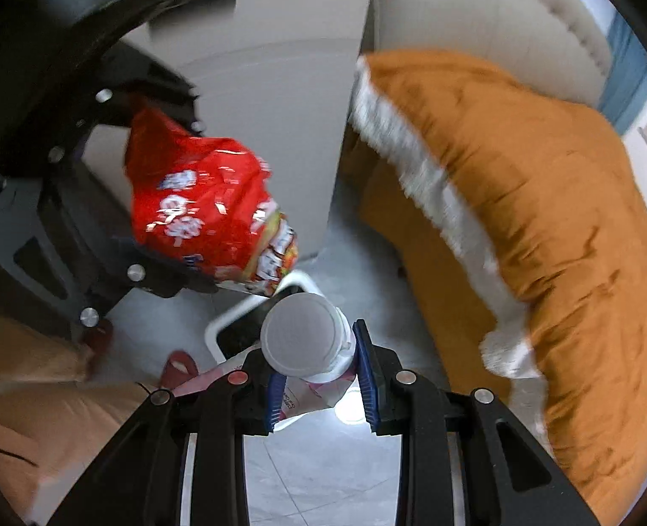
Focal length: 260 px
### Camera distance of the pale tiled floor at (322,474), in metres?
Approximately 0.524 metres

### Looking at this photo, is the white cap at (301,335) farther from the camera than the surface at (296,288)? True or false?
False

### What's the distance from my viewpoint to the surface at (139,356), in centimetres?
Approximately 58.3 centimetres

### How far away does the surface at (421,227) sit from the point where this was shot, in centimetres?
Approximately 50.5 centimetres

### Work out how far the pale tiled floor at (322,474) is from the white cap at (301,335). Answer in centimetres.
Approximately 69.8 centimetres

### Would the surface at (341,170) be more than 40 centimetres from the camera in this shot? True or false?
True

